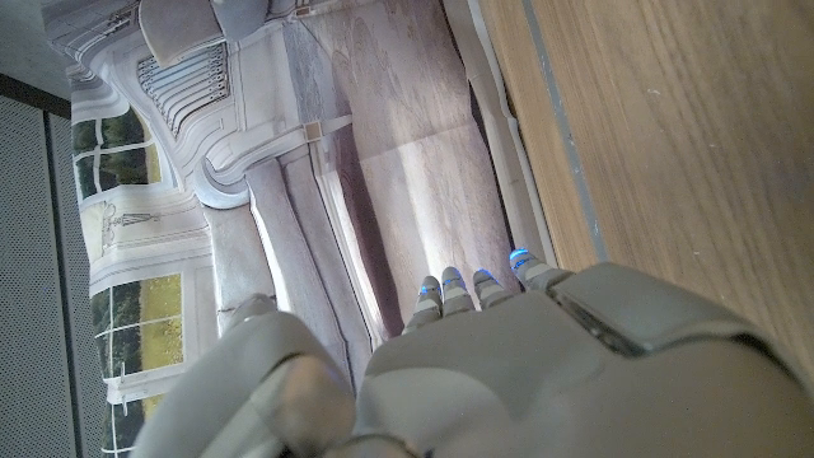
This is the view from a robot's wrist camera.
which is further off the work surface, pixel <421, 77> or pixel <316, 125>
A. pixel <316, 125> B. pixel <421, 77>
A.
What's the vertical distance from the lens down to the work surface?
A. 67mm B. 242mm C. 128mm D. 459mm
C.
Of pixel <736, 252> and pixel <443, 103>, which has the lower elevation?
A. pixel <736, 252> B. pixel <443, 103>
A.
